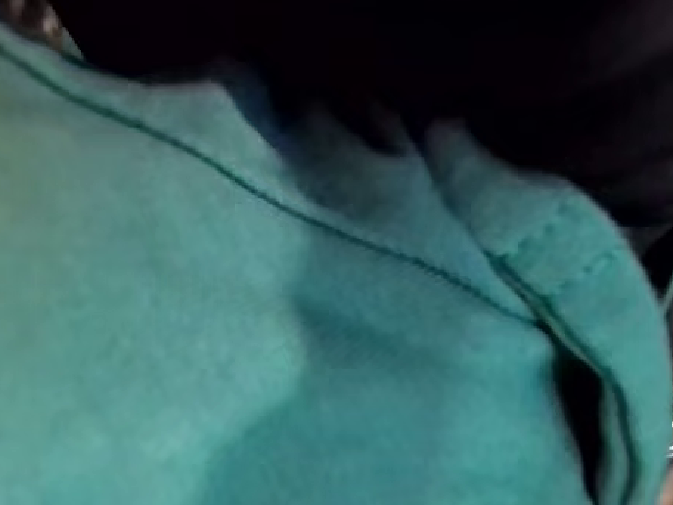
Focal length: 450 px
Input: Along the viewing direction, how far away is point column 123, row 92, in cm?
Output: 5.4cm
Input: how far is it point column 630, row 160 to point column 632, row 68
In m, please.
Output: 0.014m
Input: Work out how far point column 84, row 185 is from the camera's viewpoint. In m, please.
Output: 0.051m
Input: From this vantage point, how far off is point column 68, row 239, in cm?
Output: 4.9cm
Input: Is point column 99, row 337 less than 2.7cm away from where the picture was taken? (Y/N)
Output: N
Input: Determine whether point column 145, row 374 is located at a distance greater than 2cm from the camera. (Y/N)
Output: Y
